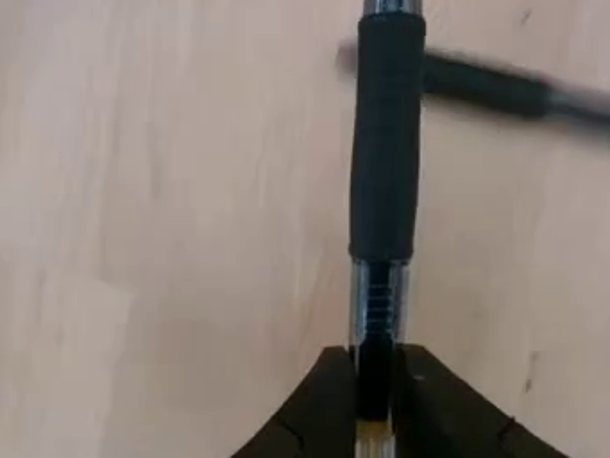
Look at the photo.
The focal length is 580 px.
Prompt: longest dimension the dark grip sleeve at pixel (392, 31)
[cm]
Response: 3.8cm.

